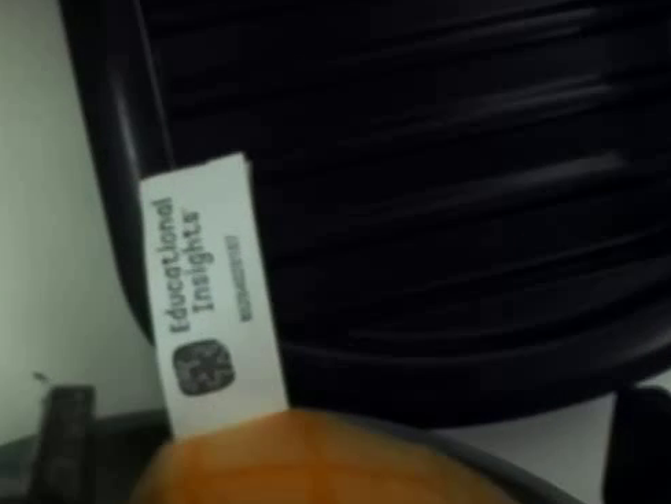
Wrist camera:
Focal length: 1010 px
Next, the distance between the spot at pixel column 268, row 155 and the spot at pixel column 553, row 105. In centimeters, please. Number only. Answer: 6.5
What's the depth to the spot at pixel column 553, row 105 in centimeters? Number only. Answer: 23.2
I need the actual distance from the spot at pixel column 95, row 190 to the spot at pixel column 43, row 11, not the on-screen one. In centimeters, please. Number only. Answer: 3.8
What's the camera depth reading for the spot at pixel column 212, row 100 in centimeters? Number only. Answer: 20.9
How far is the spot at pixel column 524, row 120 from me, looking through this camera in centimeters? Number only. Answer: 23.0
